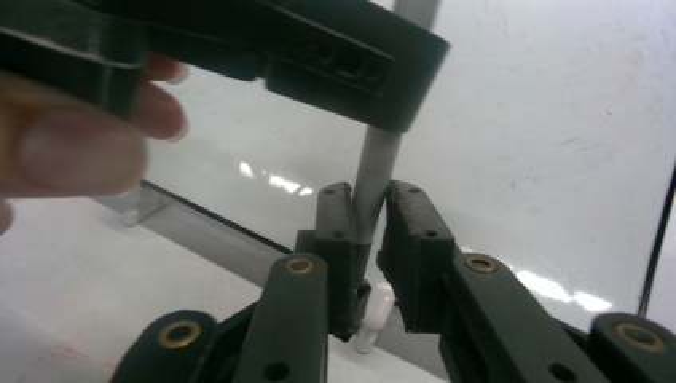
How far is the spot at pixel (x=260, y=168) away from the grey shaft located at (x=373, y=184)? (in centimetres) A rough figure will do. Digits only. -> 13
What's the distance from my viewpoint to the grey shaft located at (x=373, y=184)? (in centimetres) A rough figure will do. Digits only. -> 9
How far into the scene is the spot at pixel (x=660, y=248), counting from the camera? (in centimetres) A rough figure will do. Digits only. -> 17
